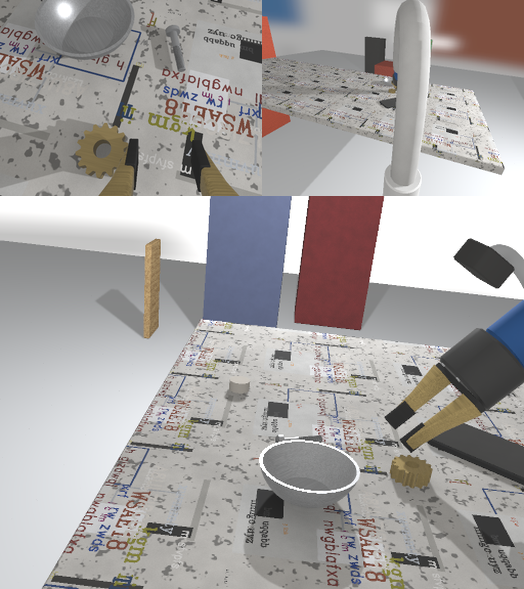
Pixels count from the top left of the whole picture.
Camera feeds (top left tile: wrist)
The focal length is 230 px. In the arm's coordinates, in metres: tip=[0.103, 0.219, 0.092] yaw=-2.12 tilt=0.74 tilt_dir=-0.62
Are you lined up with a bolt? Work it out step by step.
Bolt: at (176, 47)
Where the gripper would land if lowered vertically: (161, 155)
Offset right in the image ~ 0.014 m
Offset up in the image ~ 0.101 m
Image right, in the arm's axes = (cos(yaw), sin(yaw)) = (cos(-2.12), sin(-2.12)) = (-0.522, -0.853)
Image up, in the arm's axes = (-sin(yaw), cos(yaw)) = (0.853, -0.522)
Move = offset right * image right + offset up * image up = 0.014 * (-0.522, -0.853) + 0.101 * (0.853, -0.522) = (0.079, -0.065) m
Target = tip + move = (0.103, 0.219) + (0.079, -0.065) = (0.182, 0.154) m
Length of the move = sqrt(0.079**2 + (-0.065)**2) = 0.102 m
Lined up (within 0.02 m)? 0.102 >= 0.02, so no
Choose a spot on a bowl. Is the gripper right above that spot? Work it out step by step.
Bowl: at (84, 20)
Where the gripper would land if lowered vertically: (161, 155)
Offset right in the image ~ -0.084 m
Offset up in the image ~ 0.135 m
Image right, in the arm's axes = (cos(yaw), sin(yaw)) = (cos(-2.12), sin(-2.12)) = (-0.522, -0.853)
Image up, in the arm's axes = (-sin(yaw), cos(yaw)) = (0.853, -0.522)
Move = offset right * image right + offset up * image up = -0.084 * (-0.522, -0.853) + 0.135 * (0.853, -0.522) = (0.159, 0.001) m
Target = tip + move = (0.103, 0.219) + (0.159, 0.001) = (0.262, 0.220) m
Length of the move = sqrt(0.159**2 + 0.001**2) = 0.159 m
Lined up (within 0.02 m)? 0.159 >= 0.02, so no
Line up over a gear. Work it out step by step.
Gear: at (93, 146)
Where the gripper would land if lowered vertically: (161, 155)
Offset right in the image ~ -0.055 m
Offset up in the image ~ 0.003 m
Image right, in the arm's axes = (cos(yaw), sin(yaw)) = (cos(-2.12), sin(-2.12)) = (-0.522, -0.853)
Image up, in the arm's axes = (-sin(yaw), cos(yaw)) = (0.853, -0.522)
Move = offset right * image right + offset up * image up = -0.055 * (-0.522, -0.853) + 0.003 * (0.853, -0.522) = (0.031, 0.045) m
Target = tip + move = (0.103, 0.219) + (0.031, 0.045) = (0.134, 0.264) m
Length of the move = sqrt(0.031**2 + 0.045**2) = 0.055 m
Already lined up (within 0.02 m)? 0.055 >= 0.02, so no
